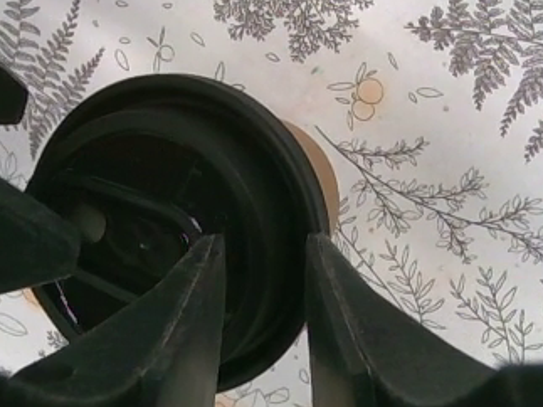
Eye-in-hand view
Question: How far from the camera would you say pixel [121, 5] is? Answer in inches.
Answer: 10.8 in

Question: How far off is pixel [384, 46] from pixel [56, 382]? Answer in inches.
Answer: 8.0 in

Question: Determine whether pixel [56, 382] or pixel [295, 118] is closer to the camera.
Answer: pixel [56, 382]

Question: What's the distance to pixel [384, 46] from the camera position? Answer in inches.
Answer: 9.7 in

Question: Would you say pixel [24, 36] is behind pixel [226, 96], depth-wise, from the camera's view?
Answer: yes

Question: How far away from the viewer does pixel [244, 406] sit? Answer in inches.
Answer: 11.2 in

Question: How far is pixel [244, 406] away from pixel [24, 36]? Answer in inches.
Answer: 7.4 in

